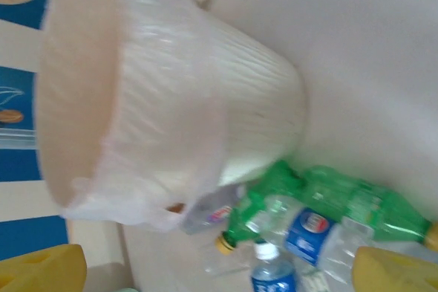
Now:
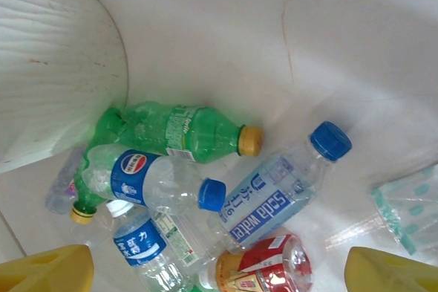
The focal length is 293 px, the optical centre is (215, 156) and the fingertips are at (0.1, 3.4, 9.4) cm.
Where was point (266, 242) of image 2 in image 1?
out of view
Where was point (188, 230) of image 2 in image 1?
out of view
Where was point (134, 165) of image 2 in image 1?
[315, 224]
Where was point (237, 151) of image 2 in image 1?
[420, 242]
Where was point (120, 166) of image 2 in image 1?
[299, 220]
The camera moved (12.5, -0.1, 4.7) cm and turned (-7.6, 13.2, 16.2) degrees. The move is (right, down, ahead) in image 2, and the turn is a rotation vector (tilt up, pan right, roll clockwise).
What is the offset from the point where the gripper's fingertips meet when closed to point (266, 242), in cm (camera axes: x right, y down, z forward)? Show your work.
In image 1: out of view, so can't triangulate
Depth ≈ 31.0 cm
Right of the camera = (x − centre x) × depth ÷ focal length = (266 − 215) × 31.0 ÷ 293 = 5.4 cm
Down from the camera = (y − centre y) × depth ÷ focal length = (242 − 156) × 31.0 ÷ 293 = 9.1 cm
From the fingertips = (right, down, depth) − fingertips = (5.4, 9.1, 31.0) − (0.1, 3.4, 9.4) = (5.3, 5.7, 21.6) cm
Between the fingers? no
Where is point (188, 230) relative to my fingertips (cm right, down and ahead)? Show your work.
In image 1: out of view, so can't triangulate
Depth ≈ 32.4 cm
Right of the camera = (x − centre x) × depth ÷ focal length = (188 − 215) × 32.4 ÷ 293 = -3.0 cm
Down from the camera = (y − centre y) × depth ÷ focal length = (230 − 156) × 32.4 ÷ 293 = 8.2 cm
From the fingertips = (right, down, depth) − fingertips = (-3.0, 8.2, 32.4) − (0.1, 3.4, 9.4) = (-3.1, 4.8, 23.0) cm
Between the fingers? no
